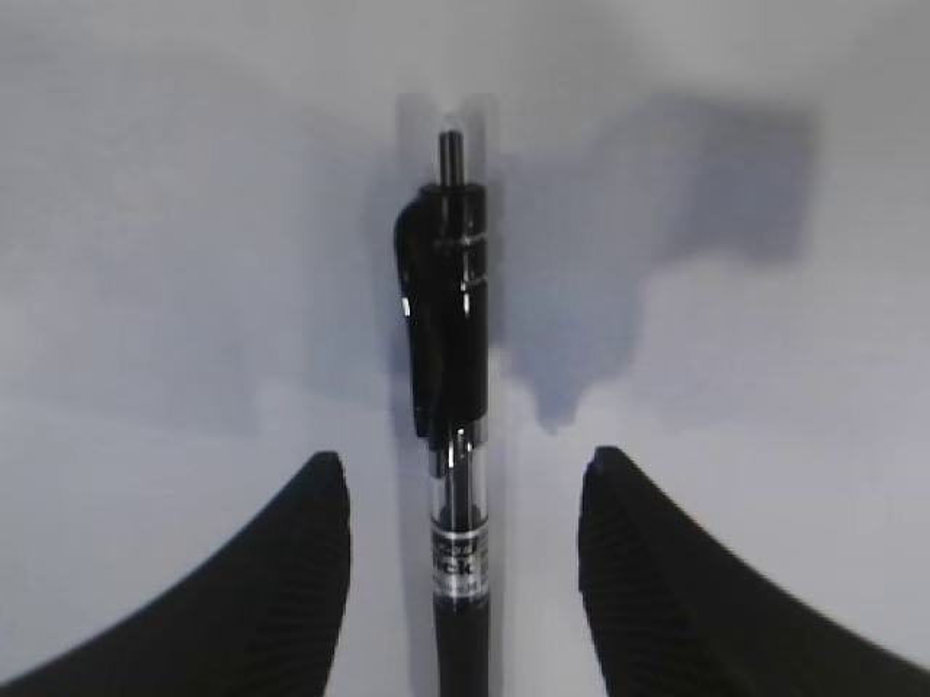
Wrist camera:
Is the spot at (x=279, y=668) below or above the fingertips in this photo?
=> below
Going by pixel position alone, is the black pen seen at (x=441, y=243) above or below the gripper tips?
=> above
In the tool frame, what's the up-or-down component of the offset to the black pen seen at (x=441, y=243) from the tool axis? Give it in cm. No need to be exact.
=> 4 cm up
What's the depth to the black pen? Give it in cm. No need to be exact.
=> 12 cm
